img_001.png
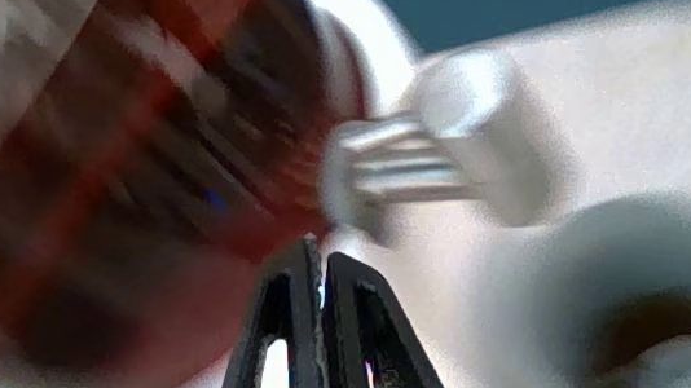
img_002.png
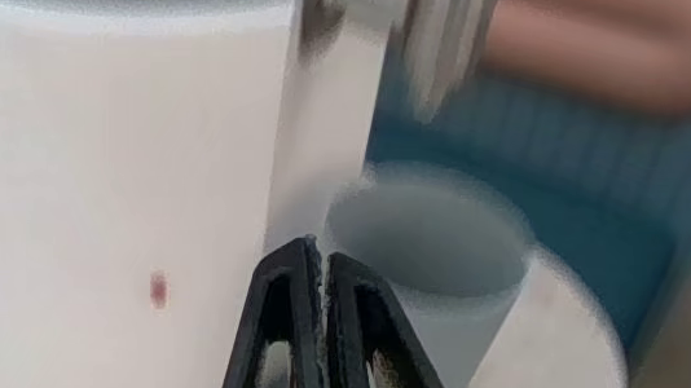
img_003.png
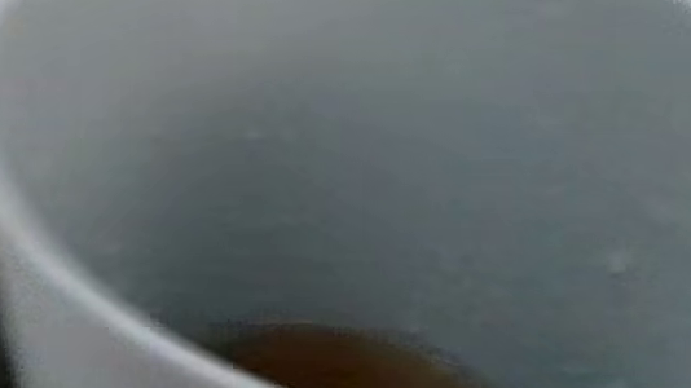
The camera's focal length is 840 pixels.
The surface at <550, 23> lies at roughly 94 millimetres from the camera.
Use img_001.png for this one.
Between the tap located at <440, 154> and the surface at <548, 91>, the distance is 371 millimetres.
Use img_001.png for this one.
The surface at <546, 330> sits 340 millimetres from the camera.
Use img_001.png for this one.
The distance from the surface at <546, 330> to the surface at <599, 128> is 245 millimetres.
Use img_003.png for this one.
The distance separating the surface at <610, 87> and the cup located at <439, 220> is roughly 27 millimetres.
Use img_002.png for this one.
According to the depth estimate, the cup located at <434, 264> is 358 millimetres from the camera.
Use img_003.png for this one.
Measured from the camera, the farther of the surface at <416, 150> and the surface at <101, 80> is the surface at <416, 150>.
